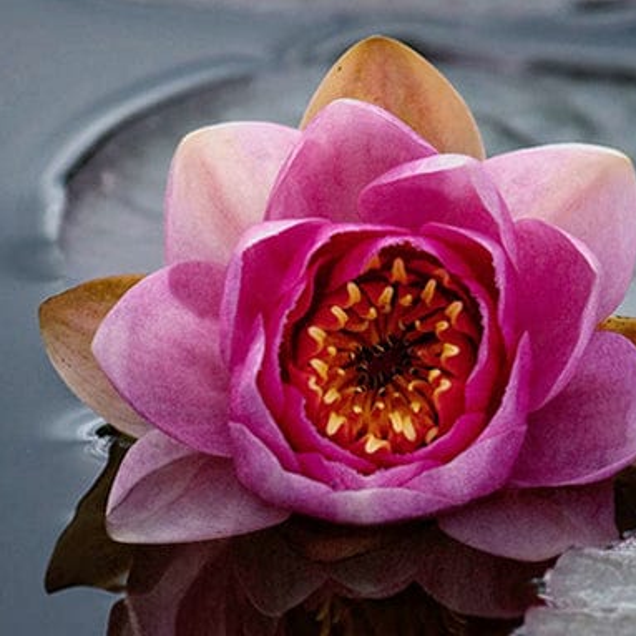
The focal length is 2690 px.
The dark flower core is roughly 3 cm across.
